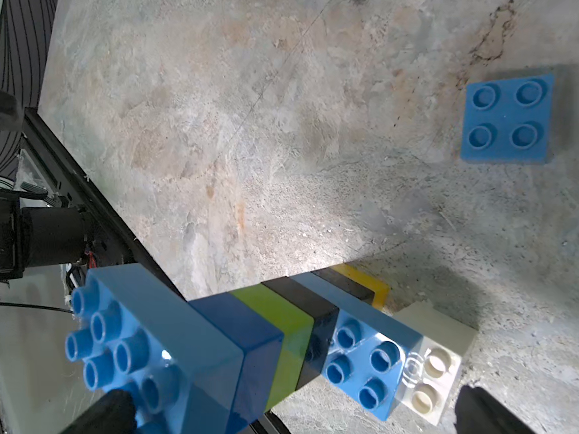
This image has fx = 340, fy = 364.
The side-to-side move that centers the gripper on the loose blue square lego brick at 507,117 is 9.0 centimetres to the right.
